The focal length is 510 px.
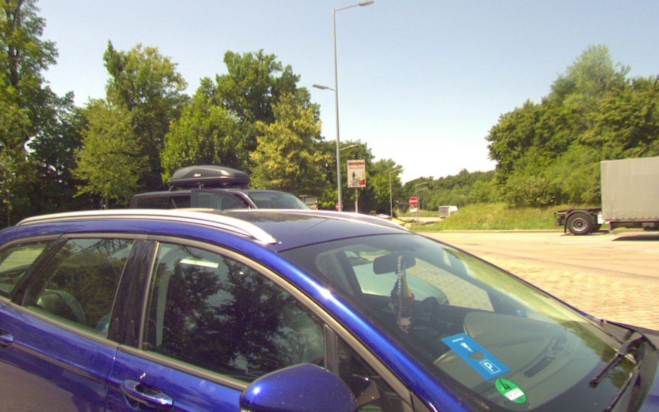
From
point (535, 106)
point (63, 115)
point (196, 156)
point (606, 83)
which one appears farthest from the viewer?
point (535, 106)

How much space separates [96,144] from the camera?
29.1m

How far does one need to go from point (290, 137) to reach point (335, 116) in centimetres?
463

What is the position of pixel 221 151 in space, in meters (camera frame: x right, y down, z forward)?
(-7.53, -3.65, 34.36)

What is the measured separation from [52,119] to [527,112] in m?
42.5

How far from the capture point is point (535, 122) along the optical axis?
50.1 metres

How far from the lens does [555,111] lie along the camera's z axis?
170 feet

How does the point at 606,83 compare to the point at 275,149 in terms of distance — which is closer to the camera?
the point at 275,149

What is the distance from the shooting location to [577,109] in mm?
50922

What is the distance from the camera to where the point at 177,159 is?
33566 millimetres

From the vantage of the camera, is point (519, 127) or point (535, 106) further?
point (535, 106)

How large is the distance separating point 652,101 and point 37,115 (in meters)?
42.2

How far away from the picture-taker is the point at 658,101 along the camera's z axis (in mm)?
39822

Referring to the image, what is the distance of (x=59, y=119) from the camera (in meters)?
36.8

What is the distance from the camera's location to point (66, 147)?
121 ft

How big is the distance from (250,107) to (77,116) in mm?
32770

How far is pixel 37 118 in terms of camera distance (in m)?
33.5

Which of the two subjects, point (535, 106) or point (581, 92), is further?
point (535, 106)

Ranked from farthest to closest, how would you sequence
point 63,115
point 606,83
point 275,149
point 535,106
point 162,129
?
point 535,106 → point 162,129 → point 606,83 → point 63,115 → point 275,149

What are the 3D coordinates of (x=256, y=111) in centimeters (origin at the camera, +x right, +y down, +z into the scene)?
(-1040, -1302, 7092)

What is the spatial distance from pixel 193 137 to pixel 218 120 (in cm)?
230

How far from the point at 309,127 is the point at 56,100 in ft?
91.9

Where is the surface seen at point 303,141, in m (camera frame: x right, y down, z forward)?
(-1.34, -3.00, 24.46)
